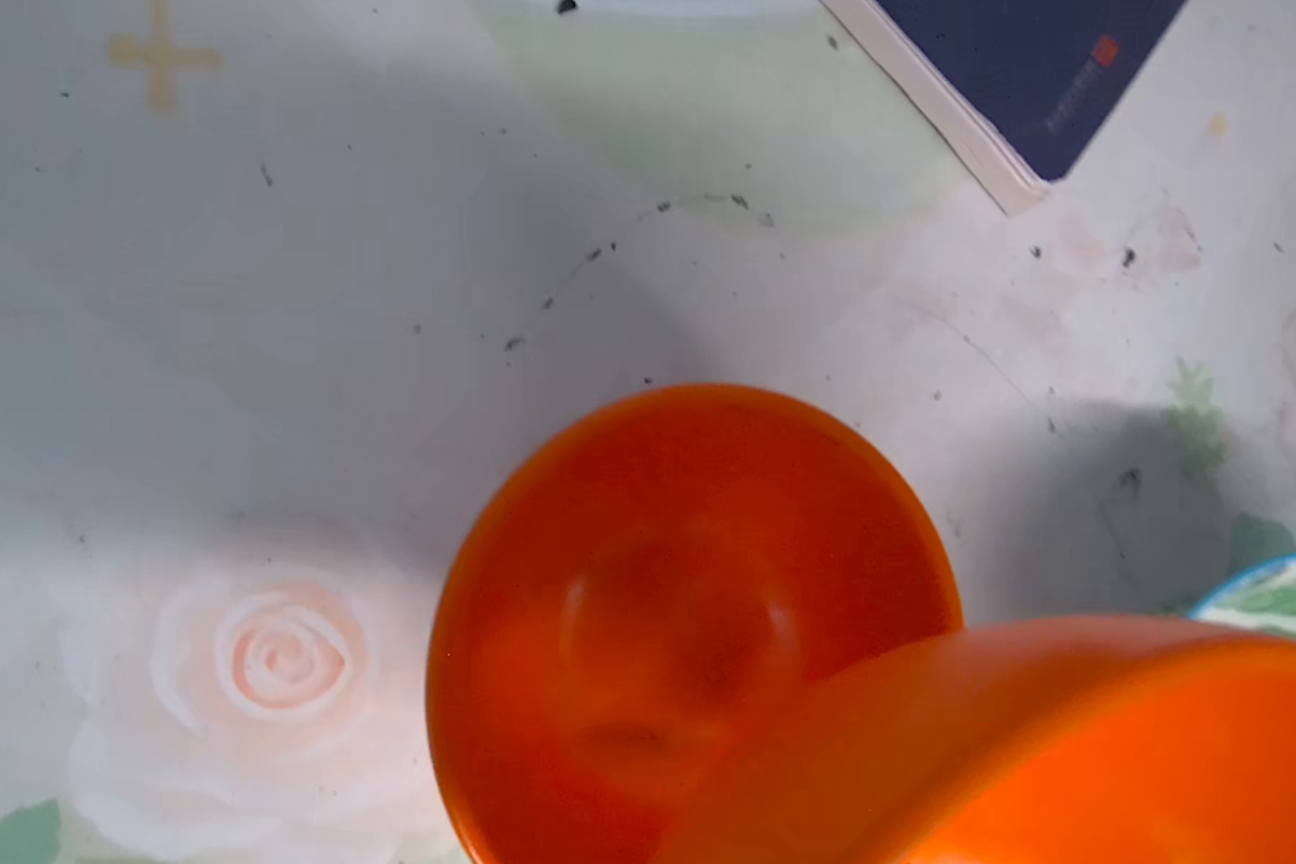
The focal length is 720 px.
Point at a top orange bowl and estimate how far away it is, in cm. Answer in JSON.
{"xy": [709, 548], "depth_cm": 18.0}
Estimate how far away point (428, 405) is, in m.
0.18
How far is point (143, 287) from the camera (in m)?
0.17
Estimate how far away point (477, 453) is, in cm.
18.4
